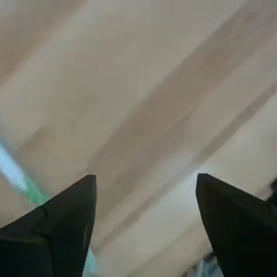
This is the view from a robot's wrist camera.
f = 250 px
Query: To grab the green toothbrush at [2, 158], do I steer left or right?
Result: left
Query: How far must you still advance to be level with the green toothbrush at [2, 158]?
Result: 3.5in
